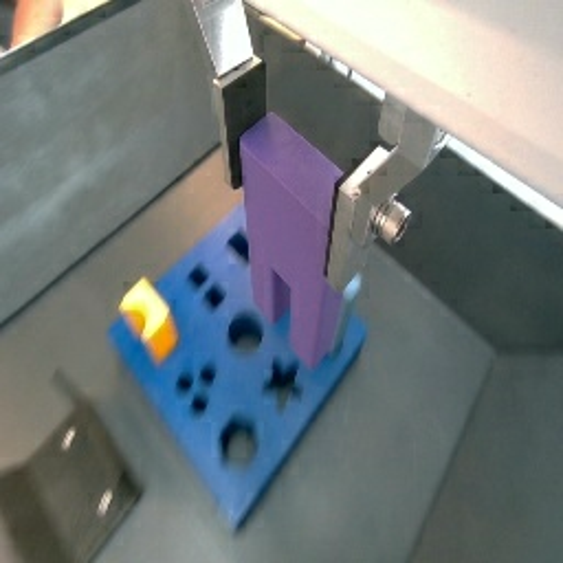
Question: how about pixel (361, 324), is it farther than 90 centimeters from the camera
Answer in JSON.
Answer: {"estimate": false}

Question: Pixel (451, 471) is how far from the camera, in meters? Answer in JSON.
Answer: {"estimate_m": 0.400}

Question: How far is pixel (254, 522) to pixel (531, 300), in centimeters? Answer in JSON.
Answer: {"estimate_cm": 38.5}

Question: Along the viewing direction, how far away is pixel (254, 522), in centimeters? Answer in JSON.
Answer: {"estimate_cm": 37.8}

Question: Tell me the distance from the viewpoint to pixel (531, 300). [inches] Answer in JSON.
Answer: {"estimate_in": 16.3}

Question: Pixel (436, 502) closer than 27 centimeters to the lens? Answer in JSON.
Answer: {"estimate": false}

